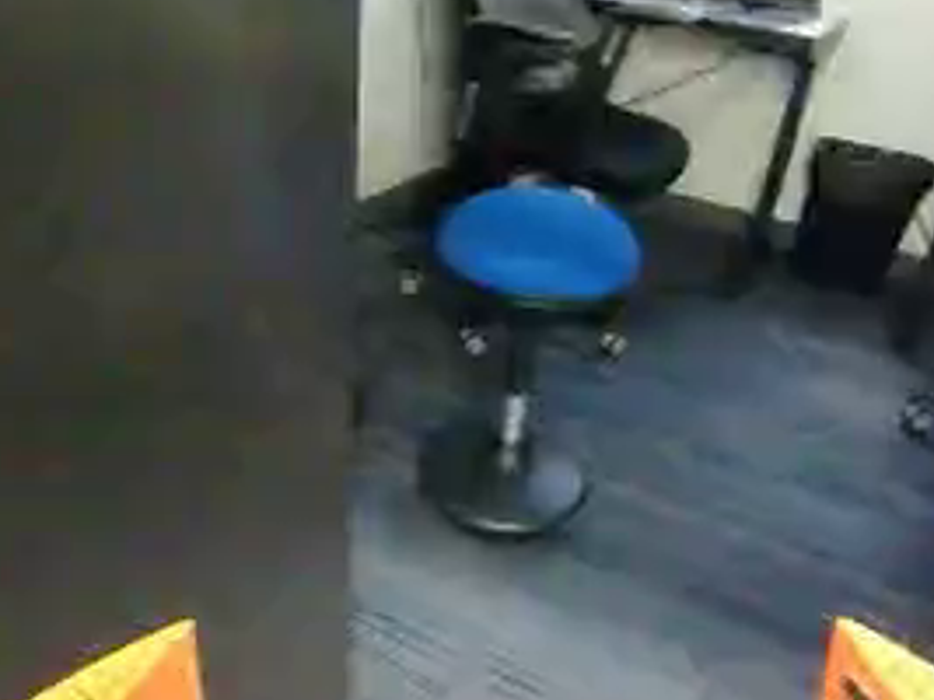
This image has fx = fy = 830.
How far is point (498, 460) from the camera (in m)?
1.56
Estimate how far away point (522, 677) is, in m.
1.29
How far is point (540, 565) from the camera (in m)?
1.50
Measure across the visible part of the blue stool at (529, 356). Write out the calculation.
True span: about 60.4 cm
Edges: (518, 538), (541, 186)
Span in pixels = sqrt((541 - 518)^2 + (538 - 186)^2) = 353 px
